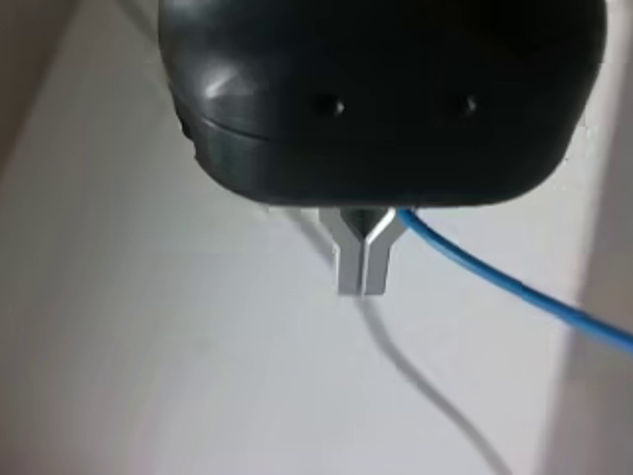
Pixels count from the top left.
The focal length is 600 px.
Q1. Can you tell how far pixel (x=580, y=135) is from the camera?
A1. approx. 15.0 inches

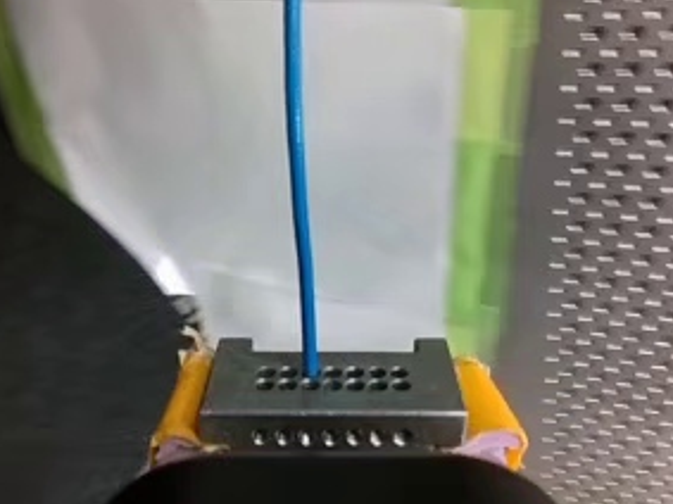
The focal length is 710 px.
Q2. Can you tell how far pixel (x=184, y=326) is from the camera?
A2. approx. 28.2 inches

